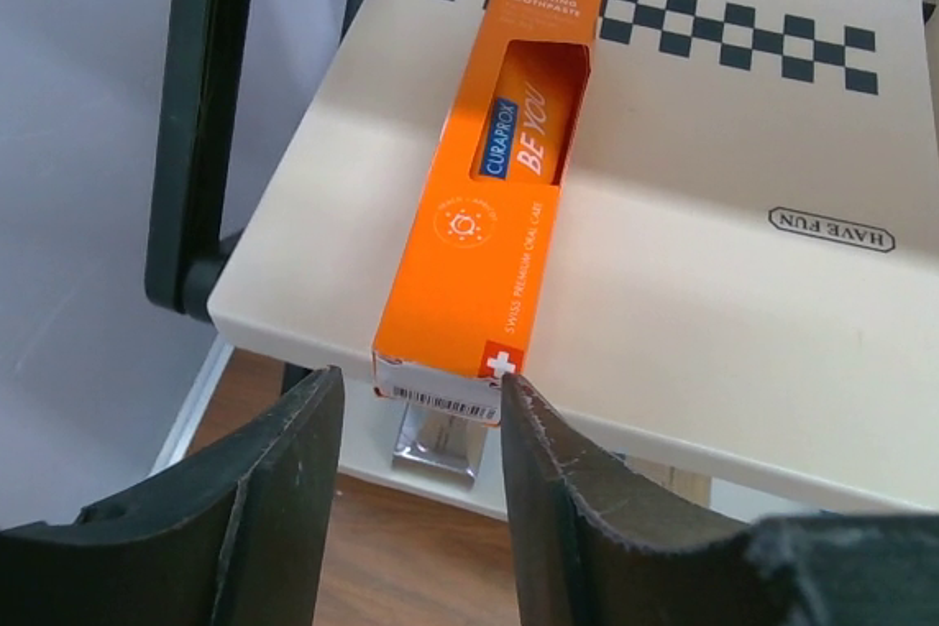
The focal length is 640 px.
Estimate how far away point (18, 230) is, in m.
0.27
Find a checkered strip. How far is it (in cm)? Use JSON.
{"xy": [803, 53], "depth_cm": 25.5}
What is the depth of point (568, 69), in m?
0.21
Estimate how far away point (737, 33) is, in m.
0.26
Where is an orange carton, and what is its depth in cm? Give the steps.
Pixel: (453, 332)
Edge pixels: (430, 173), (555, 209)
Size in pixels = √((555 − 430)² + (209 − 173)²) = 130 px
Actual size ≈ 3.7 cm
Depth = focal length × actual size ÷ size in pixels = 640 × 3.7 ÷ 130 = 18.2 cm
